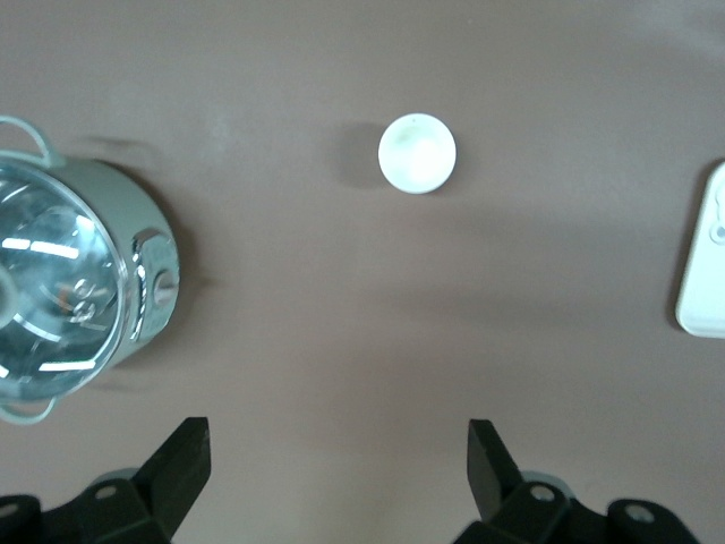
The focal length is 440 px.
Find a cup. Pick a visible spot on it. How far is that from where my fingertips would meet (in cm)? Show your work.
Where the fingertips would meet: pixel (338, 443), depth ~ 16.4 cm
Cup: pixel (417, 153), depth ~ 46.2 cm
Forward = object depth - fingertip depth = 46.2 - 16.4 = 29.8 cm
Right of the fingertips ~ 6.4 cm
Down from the fingertips ~ -19.2 cm
Straight-line distance = sqrt(forward**2 + right**2 + down**2) = sqrt(29.8**2 + 6.4**2 + (-19.2)**2) = 36.0 cm
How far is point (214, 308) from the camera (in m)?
0.561
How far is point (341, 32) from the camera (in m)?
0.493
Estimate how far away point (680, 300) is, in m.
0.550
